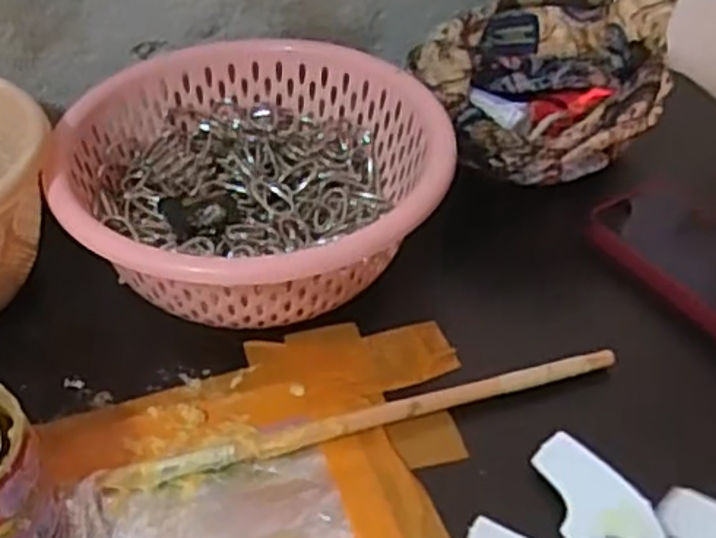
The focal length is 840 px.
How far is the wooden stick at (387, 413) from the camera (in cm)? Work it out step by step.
Edges: (97, 485), (615, 357)
True size ≈ 26.3 cm
Size in pixels = √((615 - 97)² + (485 - 357)²) = 534 px
Distance from the camera = focal length · true size / size in pixels = 840 · 26.3 / 534 = 41.4 cm
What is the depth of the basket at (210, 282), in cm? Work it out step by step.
Edges: (42, 184), (451, 184)
True size ≈ 24.6 cm
Size in pixels = 451 - 42 = 409 px
Distance from the camera = focal length · true size / size in pixels = 840 · 24.6 / 409 = 50.5 cm
